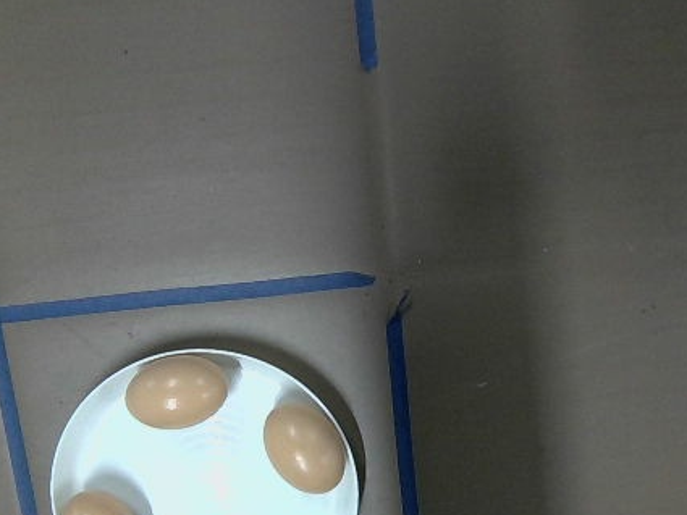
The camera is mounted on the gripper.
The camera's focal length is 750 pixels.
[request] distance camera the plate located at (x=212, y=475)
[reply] 45.6 cm.
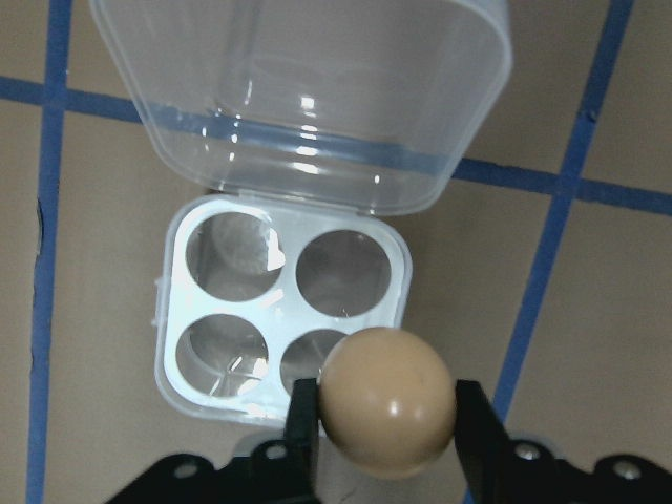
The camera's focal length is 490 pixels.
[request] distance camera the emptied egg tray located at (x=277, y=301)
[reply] 21.1 cm.
